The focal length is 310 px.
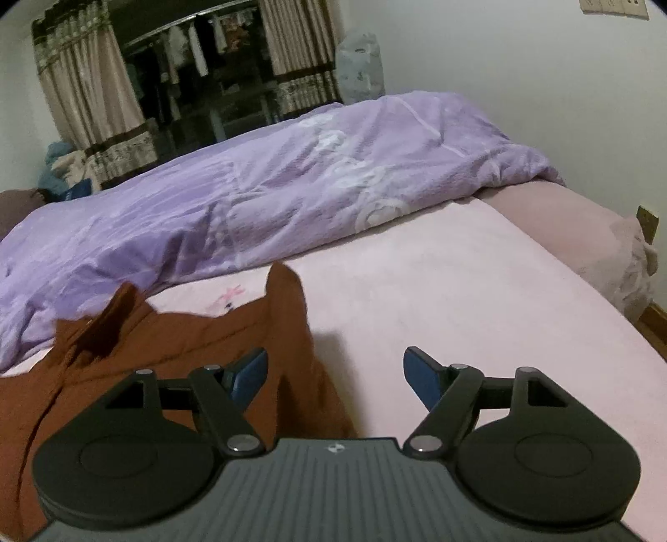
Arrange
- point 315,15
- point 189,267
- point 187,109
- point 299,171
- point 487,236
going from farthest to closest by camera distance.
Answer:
point 187,109, point 315,15, point 299,171, point 189,267, point 487,236

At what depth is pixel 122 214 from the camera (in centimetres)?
54.2

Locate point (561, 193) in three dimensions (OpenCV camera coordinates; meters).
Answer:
(0.362, -0.136, 0.391)

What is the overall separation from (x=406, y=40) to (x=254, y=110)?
1.96m

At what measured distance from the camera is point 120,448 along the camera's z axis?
46 millimetres

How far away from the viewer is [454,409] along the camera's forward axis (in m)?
0.07

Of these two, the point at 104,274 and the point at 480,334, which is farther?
the point at 104,274

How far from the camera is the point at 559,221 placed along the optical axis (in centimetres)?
33.6

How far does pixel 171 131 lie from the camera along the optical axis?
2586 mm

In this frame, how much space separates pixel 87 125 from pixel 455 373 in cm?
265.6

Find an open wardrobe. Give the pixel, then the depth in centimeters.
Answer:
[187, 74], 220.6 centimeters

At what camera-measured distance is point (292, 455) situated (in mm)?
54

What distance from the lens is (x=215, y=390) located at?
0.08m

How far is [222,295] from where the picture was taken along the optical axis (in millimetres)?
362

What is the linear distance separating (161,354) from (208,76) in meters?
3.06

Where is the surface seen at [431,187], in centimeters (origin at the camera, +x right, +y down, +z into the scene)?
(12.9, -12.3, 39.7)

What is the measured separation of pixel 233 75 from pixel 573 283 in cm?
316.4

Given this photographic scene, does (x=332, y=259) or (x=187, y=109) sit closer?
(x=332, y=259)
